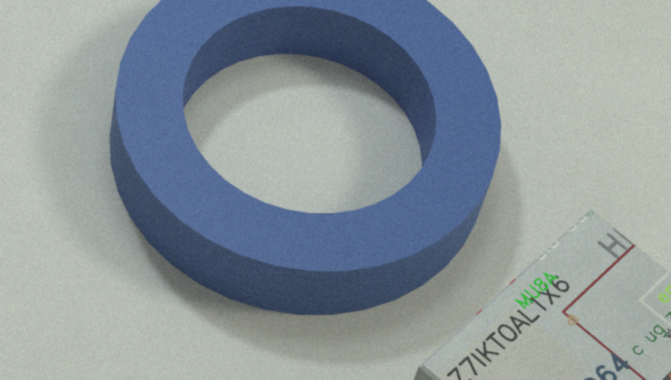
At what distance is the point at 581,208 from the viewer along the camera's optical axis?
71.5 cm

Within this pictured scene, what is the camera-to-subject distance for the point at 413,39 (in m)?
0.711

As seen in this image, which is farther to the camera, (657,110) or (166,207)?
(657,110)

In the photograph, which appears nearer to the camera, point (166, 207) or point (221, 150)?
point (166, 207)

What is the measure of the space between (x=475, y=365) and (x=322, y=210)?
0.167 meters

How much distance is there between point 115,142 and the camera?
0.685m

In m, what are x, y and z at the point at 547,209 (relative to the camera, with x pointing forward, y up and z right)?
(0.713, -0.006, 0.065)

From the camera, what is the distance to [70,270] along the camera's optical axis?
67.5 centimetres

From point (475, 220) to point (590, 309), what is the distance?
5.93 inches

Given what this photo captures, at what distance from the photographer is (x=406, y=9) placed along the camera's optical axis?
28.26 inches

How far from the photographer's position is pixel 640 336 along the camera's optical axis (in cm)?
55.2

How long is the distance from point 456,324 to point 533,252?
3.7cm

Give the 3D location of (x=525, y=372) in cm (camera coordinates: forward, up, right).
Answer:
(54.1, -4.2, 4.4)

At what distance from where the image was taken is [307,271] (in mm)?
659

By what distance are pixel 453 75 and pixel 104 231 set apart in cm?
11.6

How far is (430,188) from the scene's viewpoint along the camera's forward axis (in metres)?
0.681

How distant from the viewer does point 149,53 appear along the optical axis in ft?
2.274

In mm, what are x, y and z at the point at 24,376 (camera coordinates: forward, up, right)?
(653, -52, -87)

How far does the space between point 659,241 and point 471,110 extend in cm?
7.2

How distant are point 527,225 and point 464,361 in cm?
17.3

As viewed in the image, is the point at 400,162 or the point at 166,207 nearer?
the point at 166,207
